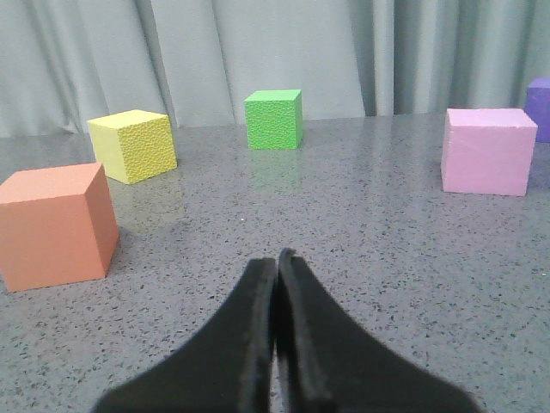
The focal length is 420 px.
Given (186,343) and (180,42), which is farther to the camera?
(180,42)

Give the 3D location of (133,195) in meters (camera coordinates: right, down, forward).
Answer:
(-0.137, 0.008, 0.407)

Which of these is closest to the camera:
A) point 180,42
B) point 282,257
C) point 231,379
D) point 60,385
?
point 231,379

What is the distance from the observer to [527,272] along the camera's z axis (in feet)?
0.841

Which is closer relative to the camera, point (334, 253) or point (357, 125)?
point (334, 253)

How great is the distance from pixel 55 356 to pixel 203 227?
14.1 centimetres

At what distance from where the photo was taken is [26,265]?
26.6 centimetres

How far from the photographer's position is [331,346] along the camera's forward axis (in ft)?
0.236

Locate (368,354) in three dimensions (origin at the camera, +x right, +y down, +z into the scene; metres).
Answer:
(0.015, 0.028, 0.070)

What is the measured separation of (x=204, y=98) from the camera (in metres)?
0.619

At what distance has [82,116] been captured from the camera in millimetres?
642

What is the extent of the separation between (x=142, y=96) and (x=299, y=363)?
603mm

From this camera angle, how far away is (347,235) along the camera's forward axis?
0.310 meters

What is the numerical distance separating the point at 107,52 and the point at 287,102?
0.284 metres

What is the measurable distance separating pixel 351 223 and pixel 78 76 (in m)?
0.491

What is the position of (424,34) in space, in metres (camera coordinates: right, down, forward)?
(0.213, -0.217, 0.605)

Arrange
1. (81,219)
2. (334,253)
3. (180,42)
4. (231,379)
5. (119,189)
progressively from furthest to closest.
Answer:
(180,42) > (119,189) > (334,253) > (81,219) > (231,379)

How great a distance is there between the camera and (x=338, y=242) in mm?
302

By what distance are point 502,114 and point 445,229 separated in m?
0.129

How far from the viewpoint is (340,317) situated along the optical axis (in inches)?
3.32

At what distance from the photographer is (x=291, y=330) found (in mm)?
86

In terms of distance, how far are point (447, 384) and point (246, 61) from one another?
59.6cm

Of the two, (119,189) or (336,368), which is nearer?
(336,368)
